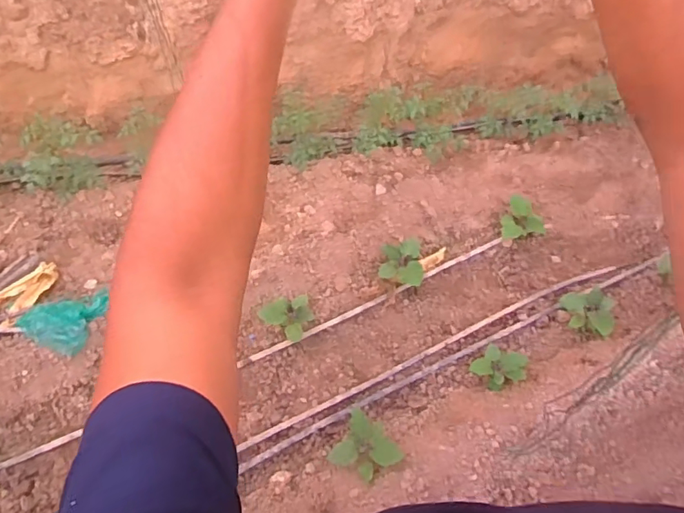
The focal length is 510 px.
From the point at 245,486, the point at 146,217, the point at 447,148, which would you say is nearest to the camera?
the point at 146,217

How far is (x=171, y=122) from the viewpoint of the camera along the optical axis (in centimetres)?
33.4

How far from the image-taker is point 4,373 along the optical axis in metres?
1.655

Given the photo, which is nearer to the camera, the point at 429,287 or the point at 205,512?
the point at 205,512

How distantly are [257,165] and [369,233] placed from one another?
72.86 inches

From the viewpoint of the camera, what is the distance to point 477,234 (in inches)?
92.39

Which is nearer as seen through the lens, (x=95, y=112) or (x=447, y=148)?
(x=95, y=112)

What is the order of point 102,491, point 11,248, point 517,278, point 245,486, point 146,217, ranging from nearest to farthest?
point 102,491, point 146,217, point 245,486, point 11,248, point 517,278

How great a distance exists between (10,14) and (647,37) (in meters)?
2.428

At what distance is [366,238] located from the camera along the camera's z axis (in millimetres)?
2102

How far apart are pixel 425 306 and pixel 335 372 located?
19.00 inches

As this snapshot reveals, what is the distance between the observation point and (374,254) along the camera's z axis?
2.075m

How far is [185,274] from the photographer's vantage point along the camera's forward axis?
0.319 meters

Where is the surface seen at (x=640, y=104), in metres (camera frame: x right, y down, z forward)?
(0.180, -0.092, 0.310)

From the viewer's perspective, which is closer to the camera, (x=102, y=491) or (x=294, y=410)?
(x=102, y=491)

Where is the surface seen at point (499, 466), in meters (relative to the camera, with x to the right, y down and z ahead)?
(0.498, 0.664, 1.626)

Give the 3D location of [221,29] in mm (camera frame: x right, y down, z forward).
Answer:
(-81, -152, 344)

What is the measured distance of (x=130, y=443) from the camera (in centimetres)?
26.7

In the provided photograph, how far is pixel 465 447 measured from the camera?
5.337 ft

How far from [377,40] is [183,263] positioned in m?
2.435

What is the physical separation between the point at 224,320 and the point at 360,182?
214.9 centimetres

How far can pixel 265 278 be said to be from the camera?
198.6cm

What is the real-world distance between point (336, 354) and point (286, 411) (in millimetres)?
290
